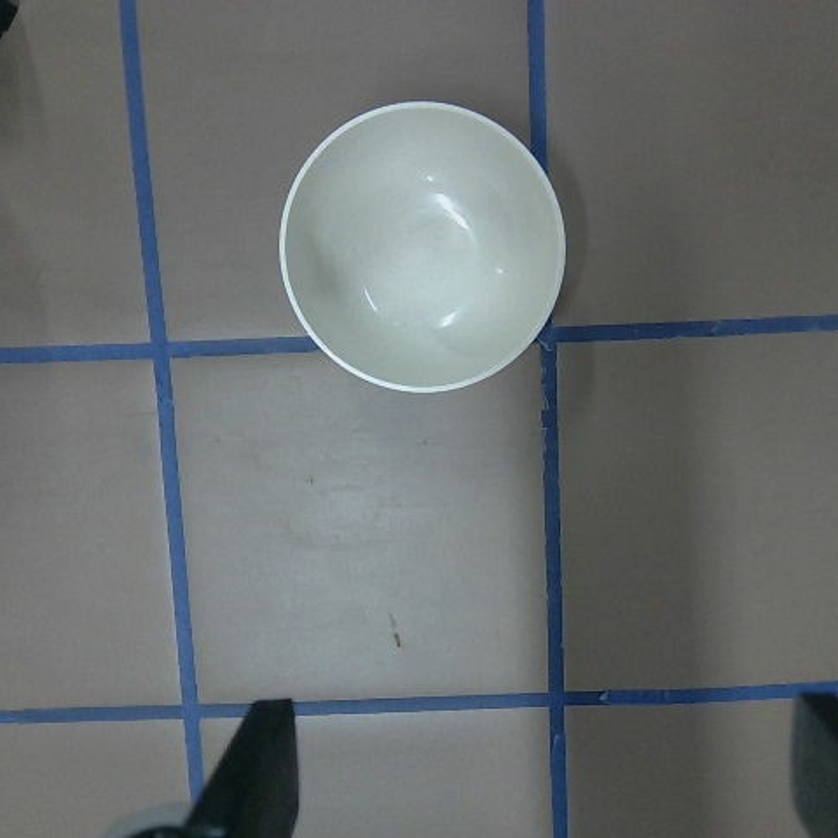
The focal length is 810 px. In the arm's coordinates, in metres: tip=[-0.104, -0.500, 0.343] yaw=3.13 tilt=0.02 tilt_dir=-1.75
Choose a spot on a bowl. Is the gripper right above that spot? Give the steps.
Bowl: pixel (423, 227)
Spot straight below the gripper: (498, 461)
Error right in the image ≈ -0.043 m
Error up in the image ≈ 0.147 m
Image right, in the arm's axes = (cos(yaw), sin(yaw)) = (cos(3.13), sin(3.13)) = (-1.000, 0.012)
Image up, in the arm's axes = (-sin(yaw), cos(yaw)) = (-0.012, -1.000)
Move = error right · image right + error up · image up = -0.043 · (-1.000, 0.012) + 0.147 · (-0.012, -1.000) = (0.041, -0.148) m
New position = tip + move = (-0.104, -0.500) + (0.041, -0.148) = (-0.063, -0.648) m
Length of the move = √(0.041² + (-0.148)²) = 0.154 m
Lined up (within 0.02 m)? 0.154 ≥ 0.02, so no
